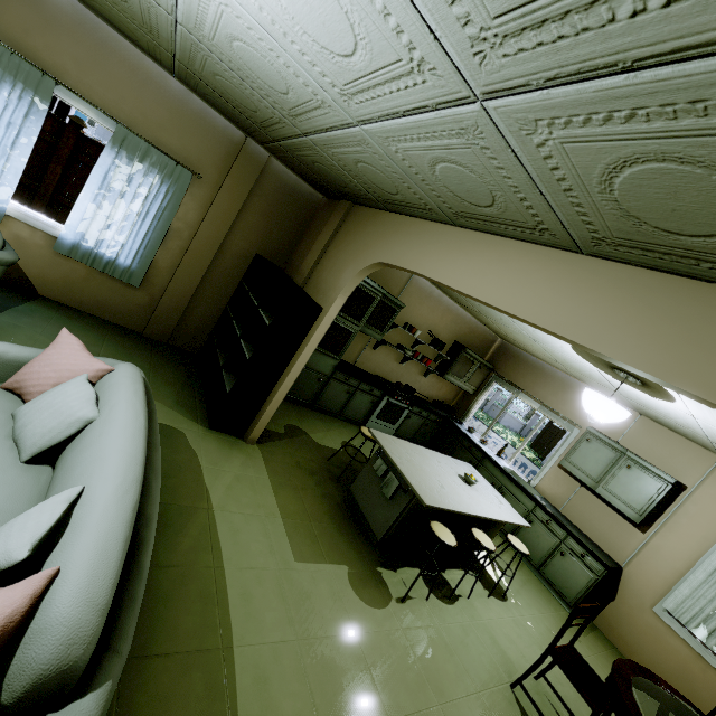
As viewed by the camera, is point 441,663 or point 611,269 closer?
point 611,269

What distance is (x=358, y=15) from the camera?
1.21 meters

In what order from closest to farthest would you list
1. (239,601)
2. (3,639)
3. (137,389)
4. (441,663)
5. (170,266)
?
(3,639)
(137,389)
(239,601)
(441,663)
(170,266)

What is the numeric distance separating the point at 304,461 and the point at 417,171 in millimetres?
3315

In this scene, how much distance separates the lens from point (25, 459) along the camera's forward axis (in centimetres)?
170

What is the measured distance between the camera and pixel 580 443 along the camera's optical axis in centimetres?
559

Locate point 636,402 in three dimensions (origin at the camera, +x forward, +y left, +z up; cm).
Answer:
(475, -369, -59)

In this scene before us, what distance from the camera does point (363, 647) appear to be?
98.3 inches

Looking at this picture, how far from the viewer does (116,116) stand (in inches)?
146

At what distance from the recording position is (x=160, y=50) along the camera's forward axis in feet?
10.2

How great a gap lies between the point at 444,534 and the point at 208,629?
203cm

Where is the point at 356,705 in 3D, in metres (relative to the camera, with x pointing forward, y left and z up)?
(2.12, 0.01, -2.06)

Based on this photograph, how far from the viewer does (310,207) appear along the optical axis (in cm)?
491

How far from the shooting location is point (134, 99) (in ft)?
12.2

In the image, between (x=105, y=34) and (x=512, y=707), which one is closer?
(x=512, y=707)

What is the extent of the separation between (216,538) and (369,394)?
3.88 metres

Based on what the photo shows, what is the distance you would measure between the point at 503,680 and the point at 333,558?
1732 millimetres

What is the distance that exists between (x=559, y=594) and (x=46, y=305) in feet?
24.1

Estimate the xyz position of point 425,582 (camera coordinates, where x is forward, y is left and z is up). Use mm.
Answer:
(3562, -674, -2232)

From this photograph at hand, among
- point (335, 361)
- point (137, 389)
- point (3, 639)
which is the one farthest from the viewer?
point (335, 361)

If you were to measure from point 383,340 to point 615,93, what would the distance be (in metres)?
5.38

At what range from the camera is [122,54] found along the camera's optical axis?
354cm

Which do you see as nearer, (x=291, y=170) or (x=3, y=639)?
(x=3, y=639)
